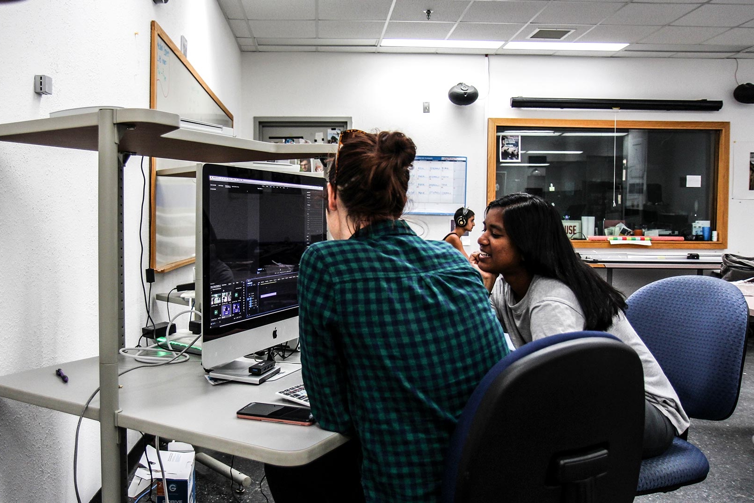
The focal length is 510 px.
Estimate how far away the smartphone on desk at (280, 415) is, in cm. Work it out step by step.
Endpoints: (238, 410), (314, 419)
Real size ≈ 14.3 cm
Apparent size = √((314 - 238)² + (419 - 410)²) = 77 px
Depth = focal length × real size / apparent size = 510 × 14.3 / 77 = 94.7 cm
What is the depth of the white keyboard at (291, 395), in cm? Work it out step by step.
Endpoints: (276, 393), (307, 393)
Real size ≈ 6.5 cm
Apparent size = 307 - 276 = 31 px
Depth = focal length × real size / apparent size = 510 × 6.5 / 31 = 106.9 cm
